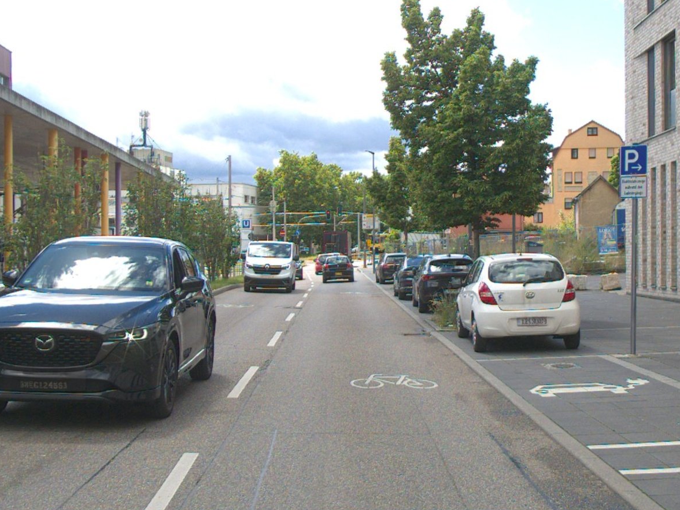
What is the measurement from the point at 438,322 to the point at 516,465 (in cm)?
1328

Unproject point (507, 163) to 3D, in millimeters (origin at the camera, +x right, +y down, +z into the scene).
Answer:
(3427, -1772, 18924)

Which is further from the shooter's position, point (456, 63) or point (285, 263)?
point (285, 263)

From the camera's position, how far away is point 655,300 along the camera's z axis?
2500 centimetres

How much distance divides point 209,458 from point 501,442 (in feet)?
8.23

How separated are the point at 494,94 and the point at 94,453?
14.5 m

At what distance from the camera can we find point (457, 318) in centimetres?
1978

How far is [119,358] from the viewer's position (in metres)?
8.50

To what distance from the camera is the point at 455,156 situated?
21.2 meters

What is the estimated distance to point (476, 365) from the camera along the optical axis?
13022 millimetres

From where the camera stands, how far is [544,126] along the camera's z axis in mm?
20515

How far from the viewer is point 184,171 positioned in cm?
3155

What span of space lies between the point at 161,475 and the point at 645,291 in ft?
76.0

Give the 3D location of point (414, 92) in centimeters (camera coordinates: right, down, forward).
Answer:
(165, -344, 2063)

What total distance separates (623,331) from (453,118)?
17.3 feet

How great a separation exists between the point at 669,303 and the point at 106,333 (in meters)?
18.4

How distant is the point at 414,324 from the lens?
20.9 metres

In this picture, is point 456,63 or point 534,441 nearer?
point 534,441

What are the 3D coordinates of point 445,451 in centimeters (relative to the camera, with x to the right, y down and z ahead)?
(86, 152, 753)

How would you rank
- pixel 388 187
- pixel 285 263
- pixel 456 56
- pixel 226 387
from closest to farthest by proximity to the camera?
pixel 226 387, pixel 456 56, pixel 285 263, pixel 388 187

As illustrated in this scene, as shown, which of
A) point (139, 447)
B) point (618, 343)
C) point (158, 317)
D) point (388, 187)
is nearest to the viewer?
point (139, 447)

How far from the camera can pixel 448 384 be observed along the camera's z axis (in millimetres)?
11455

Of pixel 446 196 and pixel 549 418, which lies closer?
pixel 549 418
